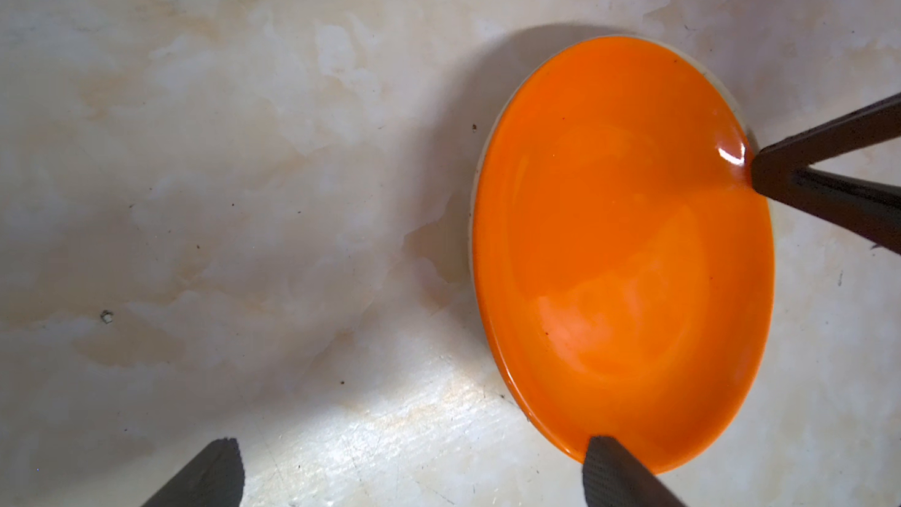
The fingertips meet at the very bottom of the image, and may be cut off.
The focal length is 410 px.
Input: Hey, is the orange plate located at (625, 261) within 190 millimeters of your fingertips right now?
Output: yes
